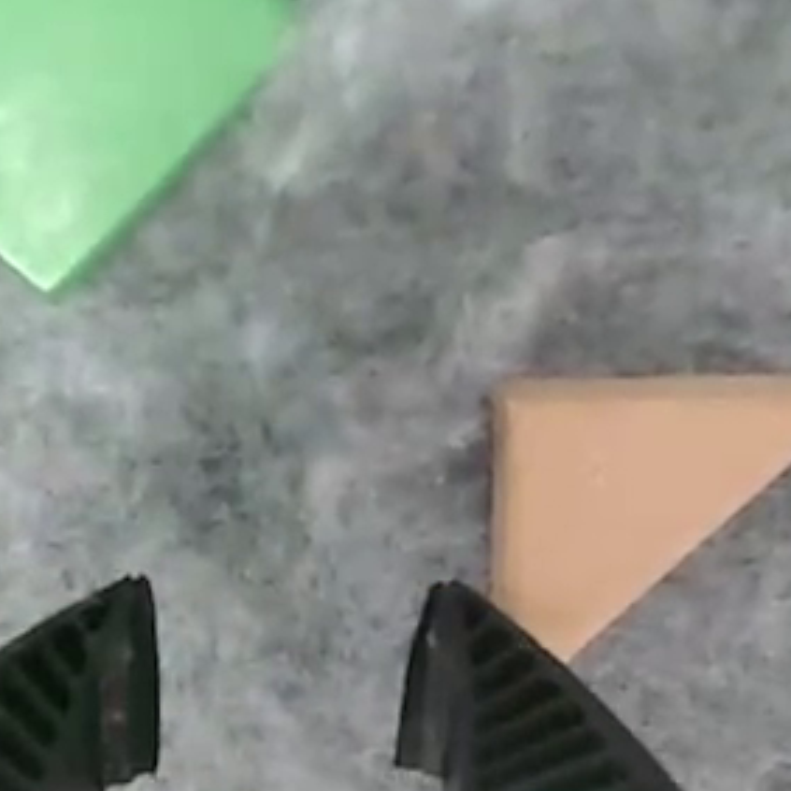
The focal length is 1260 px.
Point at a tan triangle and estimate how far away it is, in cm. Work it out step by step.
Pixel: (632, 481)
Edge pixels: (576, 379), (711, 532)
Span in pixels = √((711 − 576)² + (532 − 379)²) = 204 px
Actual span ≈ 2.1 cm
Depth = focal length × actual span / span in pixels = 1260 × 2.1 / 204 = 13.0 cm
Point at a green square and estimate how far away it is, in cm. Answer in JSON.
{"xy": [32, 18], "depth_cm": 11.0}
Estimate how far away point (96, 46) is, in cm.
11.1
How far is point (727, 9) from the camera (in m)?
0.12
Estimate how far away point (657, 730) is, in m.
0.14
